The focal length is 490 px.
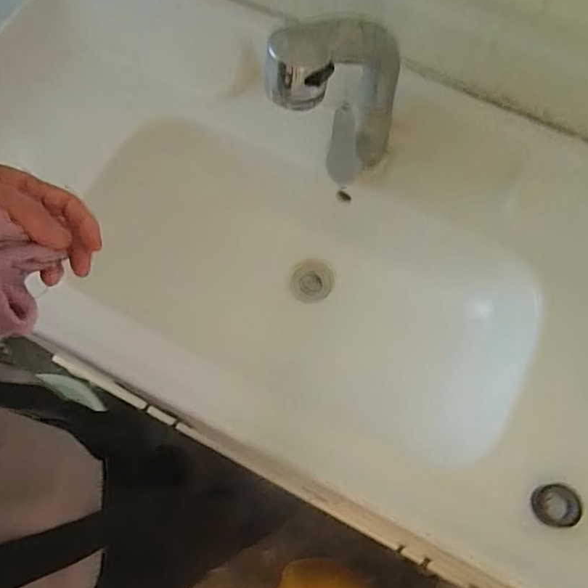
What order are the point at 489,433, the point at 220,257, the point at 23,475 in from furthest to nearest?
the point at 220,257 > the point at 489,433 > the point at 23,475

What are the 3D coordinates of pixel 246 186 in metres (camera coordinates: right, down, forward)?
(-0.065, -0.142, 0.694)

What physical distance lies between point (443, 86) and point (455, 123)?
0.146ft

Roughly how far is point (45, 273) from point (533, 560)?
19.84 inches

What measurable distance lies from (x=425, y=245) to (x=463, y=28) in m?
0.25

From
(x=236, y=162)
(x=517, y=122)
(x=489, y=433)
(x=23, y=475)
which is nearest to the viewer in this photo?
(x=23, y=475)

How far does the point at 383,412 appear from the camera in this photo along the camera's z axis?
54.0 cm

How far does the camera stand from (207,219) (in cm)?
72.7

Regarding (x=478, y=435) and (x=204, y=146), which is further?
(x=204, y=146)

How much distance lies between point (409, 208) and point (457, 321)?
0.537 ft

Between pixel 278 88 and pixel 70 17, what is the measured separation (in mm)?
469

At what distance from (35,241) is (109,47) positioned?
0.48 metres

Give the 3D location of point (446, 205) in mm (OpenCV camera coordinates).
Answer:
(198, -110, 652)

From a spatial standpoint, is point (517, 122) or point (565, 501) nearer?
point (565, 501)

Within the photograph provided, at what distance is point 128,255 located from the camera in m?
0.76

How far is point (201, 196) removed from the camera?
0.71 metres

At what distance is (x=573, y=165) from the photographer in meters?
0.60

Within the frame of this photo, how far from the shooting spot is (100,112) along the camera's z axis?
2.361 feet

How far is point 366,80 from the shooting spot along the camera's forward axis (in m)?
0.55

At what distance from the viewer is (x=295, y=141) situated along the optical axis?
0.64 m

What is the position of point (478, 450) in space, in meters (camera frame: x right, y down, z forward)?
(0.202, 0.172, 0.513)

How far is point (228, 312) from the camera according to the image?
0.77 meters

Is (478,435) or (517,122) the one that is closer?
(478,435)
